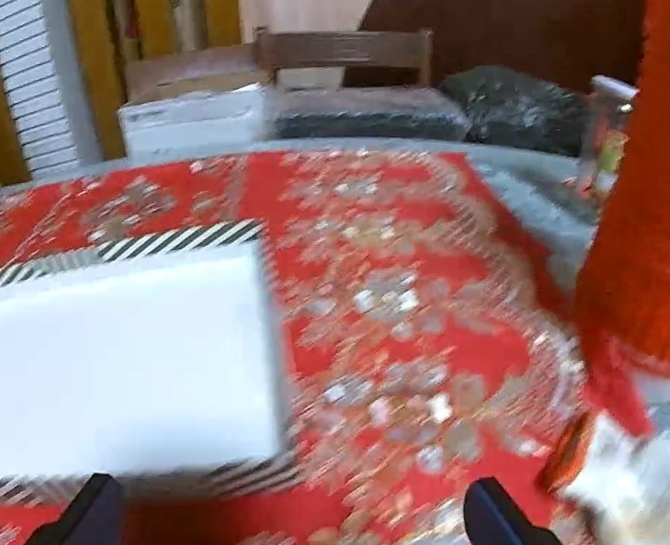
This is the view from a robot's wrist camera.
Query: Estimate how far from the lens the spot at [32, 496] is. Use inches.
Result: 7 inches
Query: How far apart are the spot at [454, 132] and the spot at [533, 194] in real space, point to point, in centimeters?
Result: 22 centimeters
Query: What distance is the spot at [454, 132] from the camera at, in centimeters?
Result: 70 centimeters
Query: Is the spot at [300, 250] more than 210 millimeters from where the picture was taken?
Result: yes
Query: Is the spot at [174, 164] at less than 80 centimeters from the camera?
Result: yes
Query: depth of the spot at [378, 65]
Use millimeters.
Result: 929 millimeters
